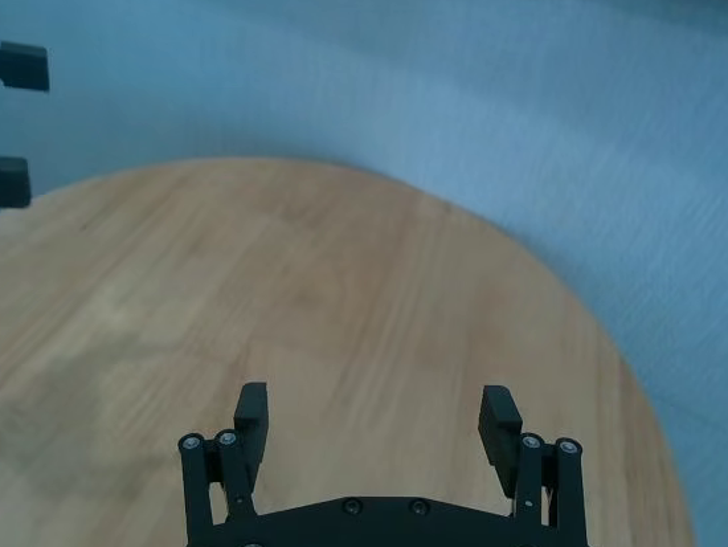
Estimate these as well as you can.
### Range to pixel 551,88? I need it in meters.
Depth: 0.424 meters.

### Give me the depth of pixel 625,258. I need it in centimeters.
Somewhere near 47.4 centimeters.

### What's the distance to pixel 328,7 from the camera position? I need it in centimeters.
It's about 48.9 centimeters away.

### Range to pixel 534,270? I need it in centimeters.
47.9 centimeters, roughly.

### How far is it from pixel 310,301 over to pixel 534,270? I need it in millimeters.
Around 206 millimeters.

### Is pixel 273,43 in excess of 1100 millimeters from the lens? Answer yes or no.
No

